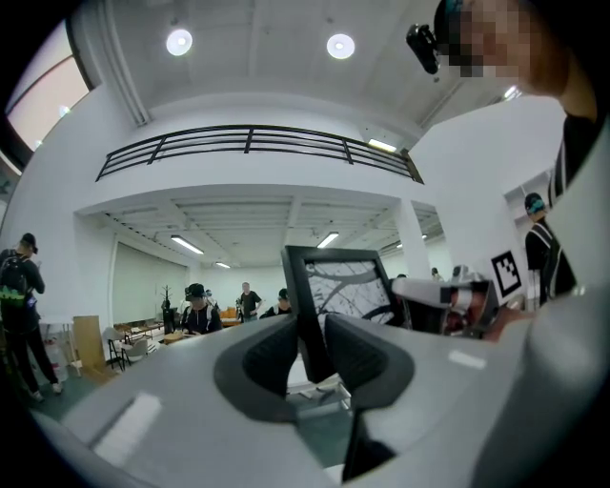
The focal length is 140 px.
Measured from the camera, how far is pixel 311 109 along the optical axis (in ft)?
8.005

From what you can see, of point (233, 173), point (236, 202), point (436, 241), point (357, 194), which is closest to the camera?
point (233, 173)

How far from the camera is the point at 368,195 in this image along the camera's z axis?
1.741 meters

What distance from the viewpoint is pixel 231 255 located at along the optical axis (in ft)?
14.578

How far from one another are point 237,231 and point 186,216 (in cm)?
106.1

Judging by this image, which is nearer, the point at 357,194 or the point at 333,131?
the point at 357,194

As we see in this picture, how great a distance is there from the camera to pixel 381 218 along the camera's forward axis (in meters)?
2.817

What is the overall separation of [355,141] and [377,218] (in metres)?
1.620

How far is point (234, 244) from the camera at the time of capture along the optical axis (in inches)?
143.28

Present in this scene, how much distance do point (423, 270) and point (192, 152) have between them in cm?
347.6

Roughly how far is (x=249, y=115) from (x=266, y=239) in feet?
8.955

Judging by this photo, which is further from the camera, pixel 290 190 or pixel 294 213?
pixel 294 213

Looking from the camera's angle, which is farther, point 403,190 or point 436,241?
point 436,241

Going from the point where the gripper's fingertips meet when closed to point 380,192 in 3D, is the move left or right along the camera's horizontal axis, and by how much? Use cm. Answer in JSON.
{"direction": "right", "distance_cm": 97.9}

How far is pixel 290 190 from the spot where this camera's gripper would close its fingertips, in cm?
154.3

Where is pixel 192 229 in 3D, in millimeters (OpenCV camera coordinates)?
(-2178, -244, 2317)

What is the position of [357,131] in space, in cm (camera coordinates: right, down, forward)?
(112.7, -244.7, 261.2)

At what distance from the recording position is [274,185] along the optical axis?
55.74 inches

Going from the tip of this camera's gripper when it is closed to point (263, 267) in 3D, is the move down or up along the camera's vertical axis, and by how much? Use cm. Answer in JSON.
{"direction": "down", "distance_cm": 103.1}

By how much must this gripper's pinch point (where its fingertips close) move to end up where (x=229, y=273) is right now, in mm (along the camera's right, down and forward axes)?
(-3252, 1252, 5444)

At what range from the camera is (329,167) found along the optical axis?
163.7 centimetres

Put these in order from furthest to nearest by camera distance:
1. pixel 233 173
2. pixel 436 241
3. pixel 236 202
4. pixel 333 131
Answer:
pixel 436 241 → pixel 333 131 → pixel 236 202 → pixel 233 173

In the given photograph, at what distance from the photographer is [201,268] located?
5397mm

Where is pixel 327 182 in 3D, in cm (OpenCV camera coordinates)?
(23.6, -67.9, 156.1)

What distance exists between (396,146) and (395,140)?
0.286 meters

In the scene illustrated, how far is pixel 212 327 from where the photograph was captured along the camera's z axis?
54.24 inches

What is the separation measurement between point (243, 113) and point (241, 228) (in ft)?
7.360
